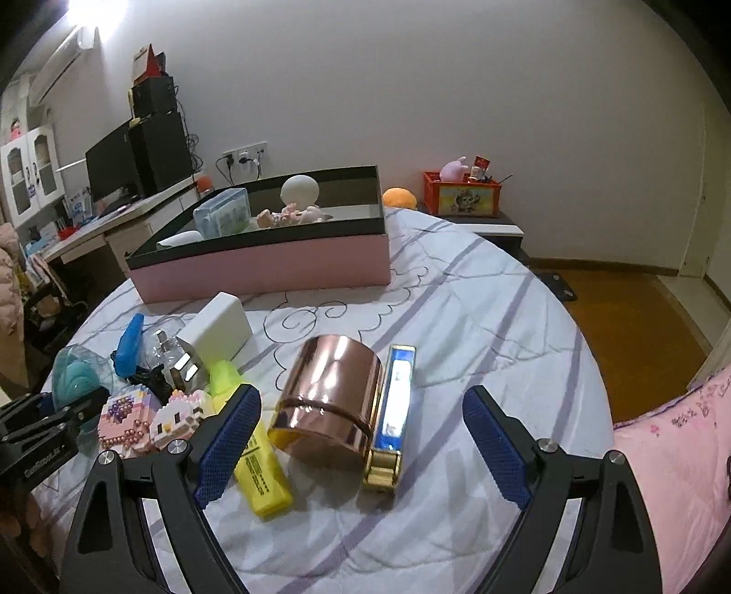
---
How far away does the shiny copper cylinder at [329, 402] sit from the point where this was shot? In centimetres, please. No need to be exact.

Approx. 11 cm

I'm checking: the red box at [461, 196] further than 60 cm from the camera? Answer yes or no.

Yes

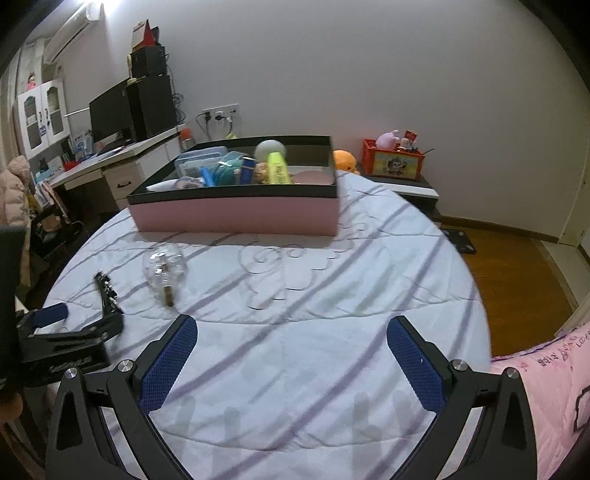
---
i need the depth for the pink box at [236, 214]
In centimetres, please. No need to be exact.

Approx. 24 cm

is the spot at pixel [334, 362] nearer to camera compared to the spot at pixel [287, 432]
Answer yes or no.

No

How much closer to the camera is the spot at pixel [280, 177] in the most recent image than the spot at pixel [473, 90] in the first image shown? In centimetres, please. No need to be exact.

65 cm

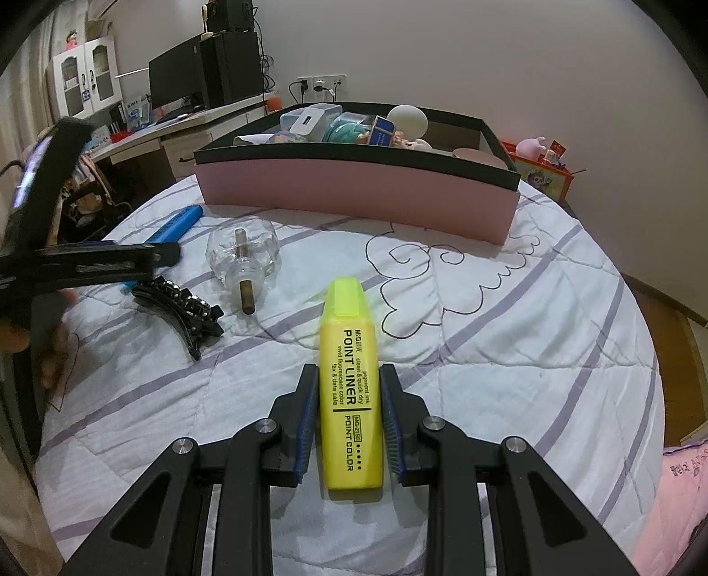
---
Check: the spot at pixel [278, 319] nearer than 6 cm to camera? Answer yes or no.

No

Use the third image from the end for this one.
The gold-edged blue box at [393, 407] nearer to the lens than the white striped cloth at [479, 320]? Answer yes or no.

Yes

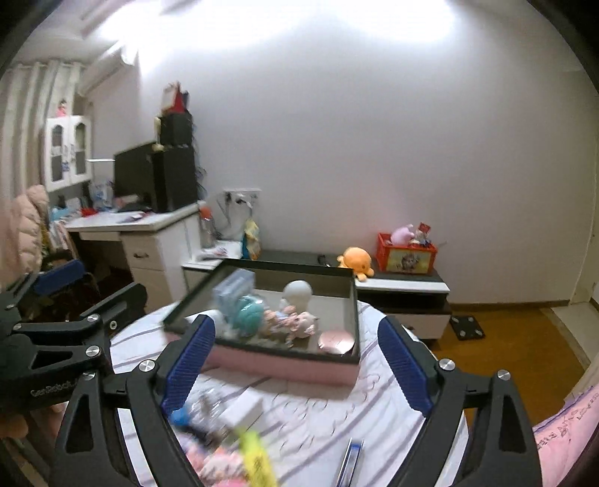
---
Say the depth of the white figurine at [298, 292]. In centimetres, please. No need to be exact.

Approx. 36 cm

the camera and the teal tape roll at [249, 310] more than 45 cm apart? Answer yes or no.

No

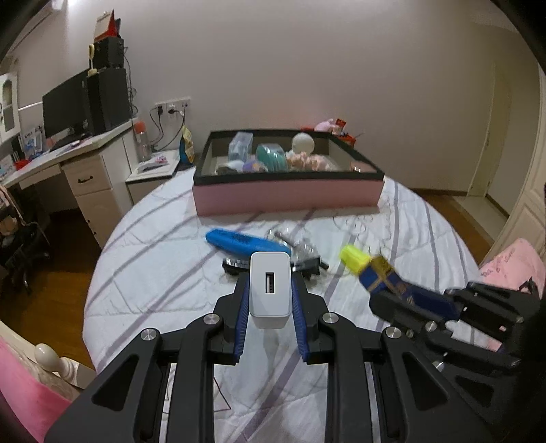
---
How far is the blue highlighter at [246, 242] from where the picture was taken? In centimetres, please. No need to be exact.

Approx. 20 cm

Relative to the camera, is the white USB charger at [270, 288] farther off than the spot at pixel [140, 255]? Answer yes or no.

No

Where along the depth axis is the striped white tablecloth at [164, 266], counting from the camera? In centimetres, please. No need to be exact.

Approx. 20 cm

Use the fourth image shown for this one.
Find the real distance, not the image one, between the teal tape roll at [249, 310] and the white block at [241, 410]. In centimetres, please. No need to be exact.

Approx. 16 cm

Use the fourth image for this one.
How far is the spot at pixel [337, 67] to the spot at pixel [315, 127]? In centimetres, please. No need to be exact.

Approx. 42 cm

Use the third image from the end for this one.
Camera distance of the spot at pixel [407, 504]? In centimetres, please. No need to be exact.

Approx. 8 cm

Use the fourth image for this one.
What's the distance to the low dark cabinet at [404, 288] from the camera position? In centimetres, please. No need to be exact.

Approx. 104 cm

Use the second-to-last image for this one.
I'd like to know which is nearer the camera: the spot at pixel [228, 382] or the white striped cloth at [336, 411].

The white striped cloth at [336, 411]

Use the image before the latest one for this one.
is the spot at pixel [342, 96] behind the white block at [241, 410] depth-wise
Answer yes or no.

Yes

